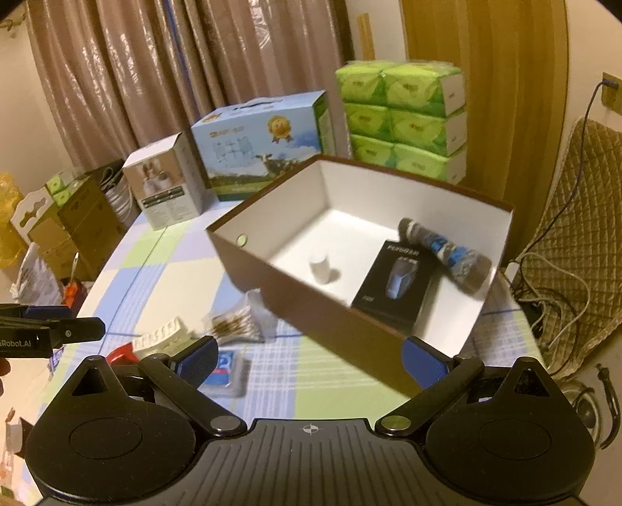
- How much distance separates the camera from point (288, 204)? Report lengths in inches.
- 19.0 in
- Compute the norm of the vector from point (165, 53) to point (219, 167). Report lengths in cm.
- 110.4 cm
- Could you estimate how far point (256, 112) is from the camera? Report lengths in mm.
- 495 mm
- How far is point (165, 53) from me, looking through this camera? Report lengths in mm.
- 1035 mm
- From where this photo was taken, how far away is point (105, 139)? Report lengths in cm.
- 133.6 cm
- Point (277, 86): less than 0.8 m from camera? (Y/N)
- N
